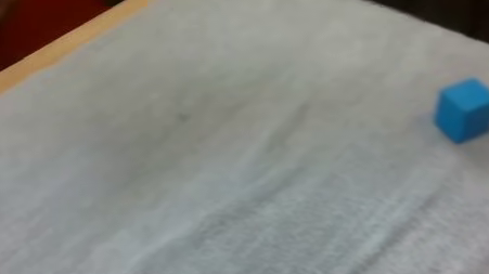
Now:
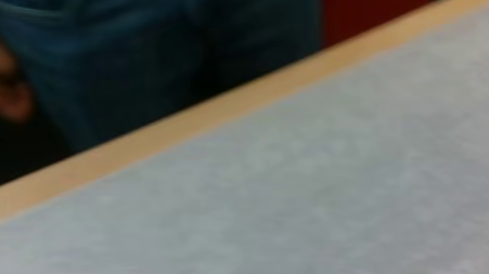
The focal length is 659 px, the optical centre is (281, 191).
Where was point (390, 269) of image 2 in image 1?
[58, 199]
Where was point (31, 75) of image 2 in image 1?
out of view
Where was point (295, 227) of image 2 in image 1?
out of view
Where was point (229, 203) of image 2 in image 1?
out of view
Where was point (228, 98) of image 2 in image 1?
out of view
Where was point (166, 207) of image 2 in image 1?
out of view
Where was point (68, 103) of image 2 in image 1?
out of view
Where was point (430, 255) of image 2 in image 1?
[93, 177]
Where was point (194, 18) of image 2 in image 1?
out of view
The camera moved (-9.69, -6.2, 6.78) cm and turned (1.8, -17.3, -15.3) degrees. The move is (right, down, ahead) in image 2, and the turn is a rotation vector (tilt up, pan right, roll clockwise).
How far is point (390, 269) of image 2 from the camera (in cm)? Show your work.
Match in image 1: (58, 199)
Lens distortion: small
With the camera's turn undone = (58, 199) rotated by (-1.8, 17.3, 15.3) degrees = (265, 188)
Disparity in x = 265 − 390 = -125 px
Pixels from centre = 265 − 281 = -16 px
Depth = (focal length × move right − pixels from centre × move ahead) ÷ disparity = (659 × (-9.69) − (-16) × 6.78) ÷ (-125) = (-6385.71 − (-108.48)) ÷ (-125) = -6277.23 ÷ (-125) = 50.2 cm
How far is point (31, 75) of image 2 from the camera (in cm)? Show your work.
Match in image 1: out of view, so can't triangulate
Depth by eye ≈ 67.8 cm
